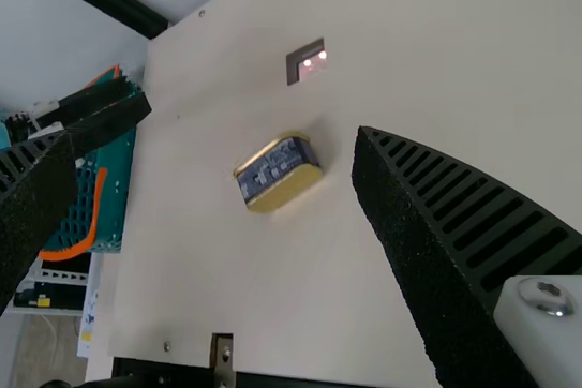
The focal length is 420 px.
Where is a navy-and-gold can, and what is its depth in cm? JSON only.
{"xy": [283, 168], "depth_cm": 47.0}
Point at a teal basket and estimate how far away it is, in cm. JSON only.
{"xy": [114, 157], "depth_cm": 76.7}
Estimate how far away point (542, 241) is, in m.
0.070
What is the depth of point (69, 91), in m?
1.209
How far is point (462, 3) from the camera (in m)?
0.437
